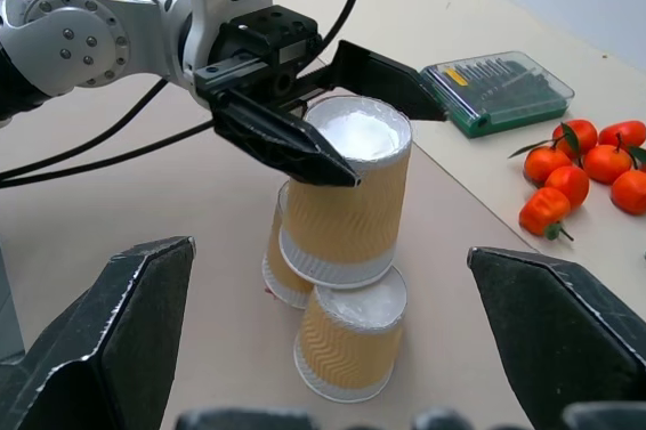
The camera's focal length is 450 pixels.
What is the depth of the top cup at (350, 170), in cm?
25.5
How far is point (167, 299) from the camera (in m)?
0.083
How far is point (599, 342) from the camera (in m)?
0.063
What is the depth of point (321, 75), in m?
0.263
